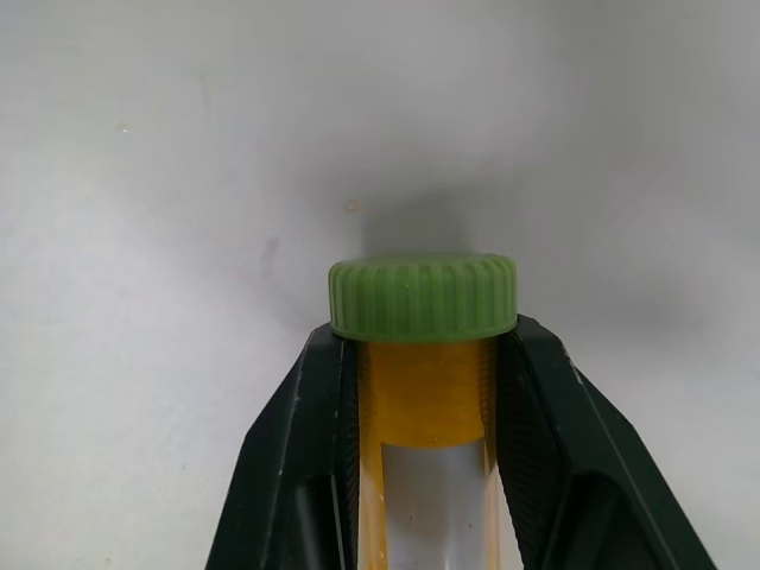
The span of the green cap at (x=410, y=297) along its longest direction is 3 centimeters.
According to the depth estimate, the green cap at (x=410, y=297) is 7 centimeters from the camera.
